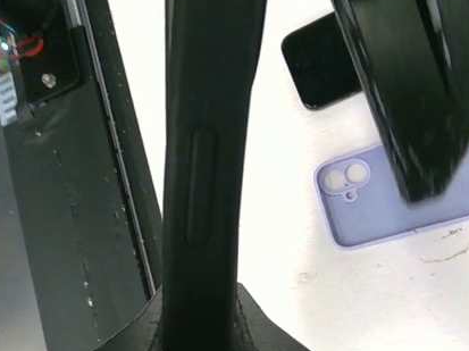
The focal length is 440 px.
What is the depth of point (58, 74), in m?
0.46
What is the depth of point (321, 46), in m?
0.36
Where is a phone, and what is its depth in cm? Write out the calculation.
Pixel: (316, 53)
Edges: (306, 26), (334, 103)
Apparent size = √((334 − 306)² + (103 − 26)²) = 82 px
Actual size ≈ 7.1 cm
Distance from the camera = focal length × actual size ÷ apparent size = 440 × 7.1 ÷ 82 = 38.1 cm
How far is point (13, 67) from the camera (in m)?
0.48
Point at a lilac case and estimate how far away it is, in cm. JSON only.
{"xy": [367, 210], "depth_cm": 35.4}
